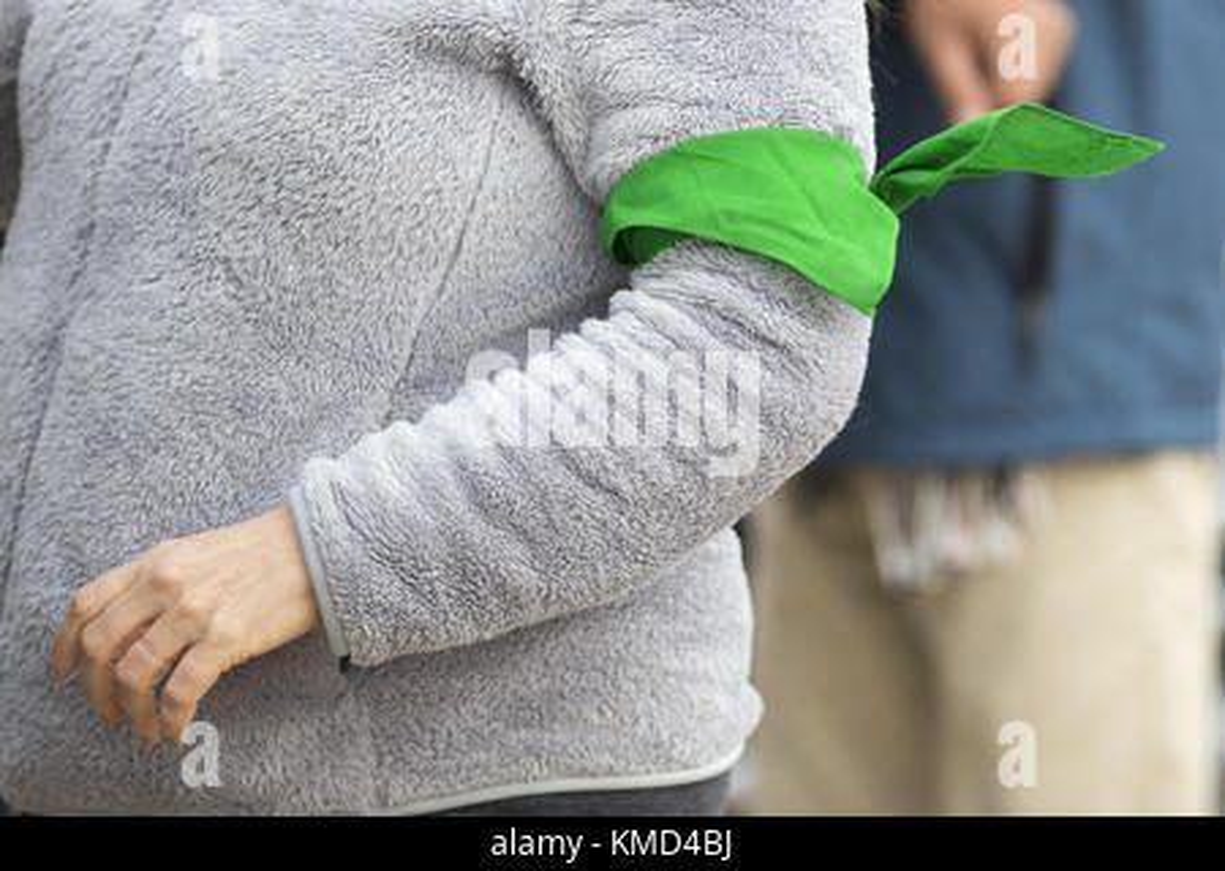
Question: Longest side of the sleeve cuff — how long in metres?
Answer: 0.10

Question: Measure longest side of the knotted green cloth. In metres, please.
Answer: 0.30

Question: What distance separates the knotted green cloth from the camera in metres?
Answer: 1.52

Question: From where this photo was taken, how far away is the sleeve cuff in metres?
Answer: 1.52

